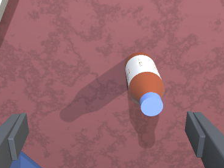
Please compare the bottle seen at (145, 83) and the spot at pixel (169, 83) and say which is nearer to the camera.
bottle seen at (145, 83)

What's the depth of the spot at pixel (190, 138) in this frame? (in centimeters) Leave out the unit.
12.4

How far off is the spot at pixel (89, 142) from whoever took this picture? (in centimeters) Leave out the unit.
56.4

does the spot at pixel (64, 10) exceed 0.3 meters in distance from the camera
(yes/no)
Yes

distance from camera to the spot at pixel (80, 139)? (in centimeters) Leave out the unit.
55.9

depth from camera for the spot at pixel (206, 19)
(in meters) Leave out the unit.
0.452

